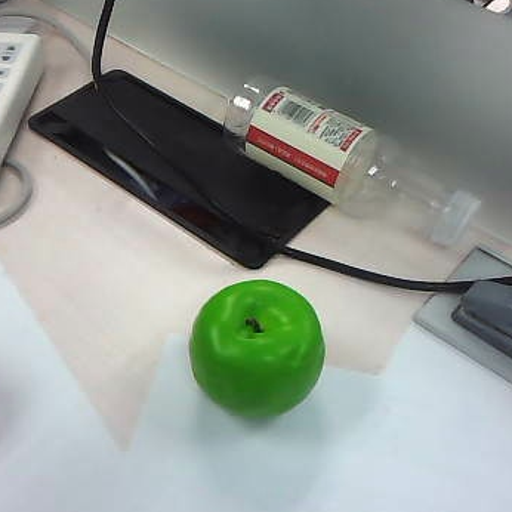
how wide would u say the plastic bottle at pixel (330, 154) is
about 61 mm

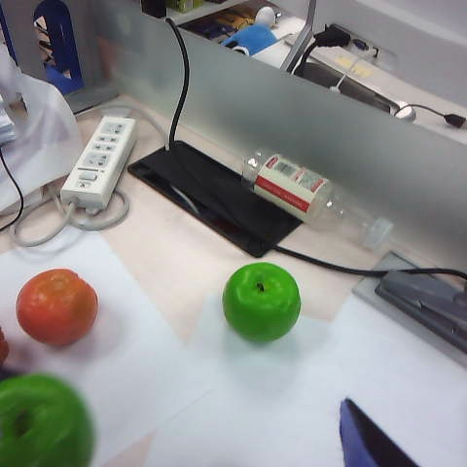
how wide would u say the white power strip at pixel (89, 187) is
about 60 mm

